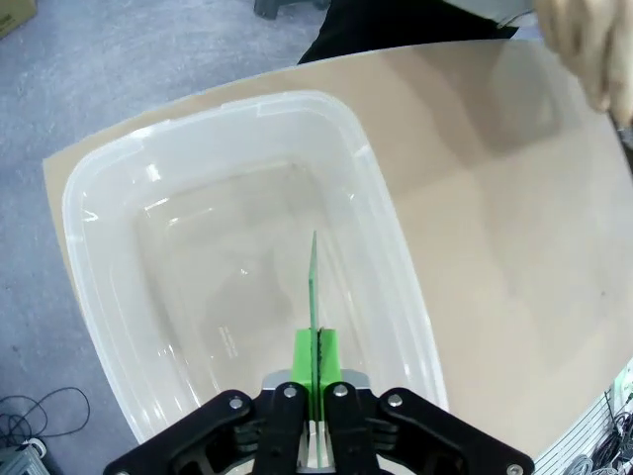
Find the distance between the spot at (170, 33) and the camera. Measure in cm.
112.8 centimetres

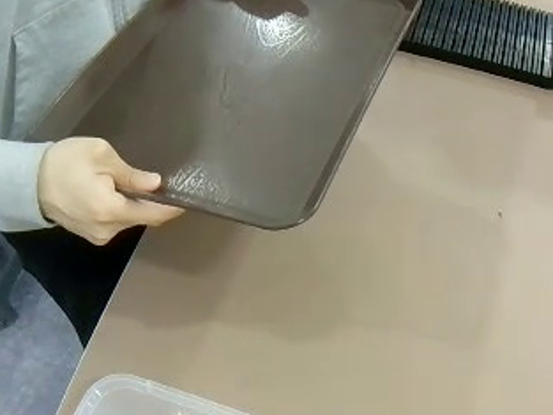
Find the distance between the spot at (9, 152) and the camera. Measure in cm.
52.2 centimetres

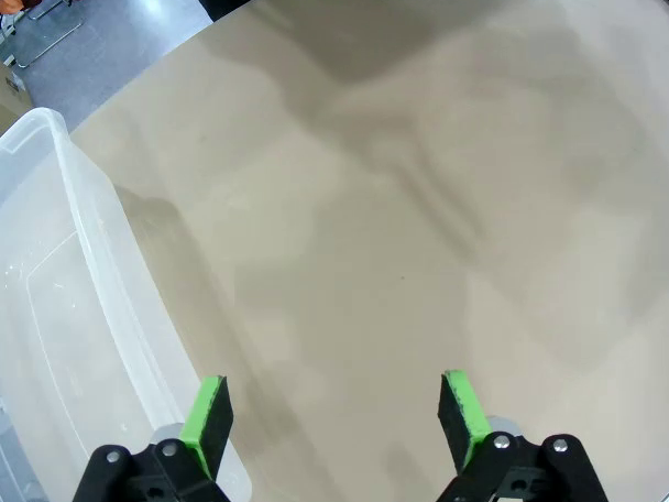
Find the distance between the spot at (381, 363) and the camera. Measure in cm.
25.0 centimetres

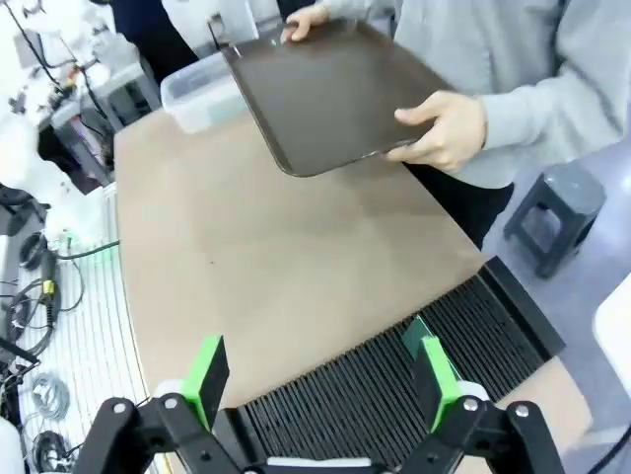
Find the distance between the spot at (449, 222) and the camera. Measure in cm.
58.9 centimetres

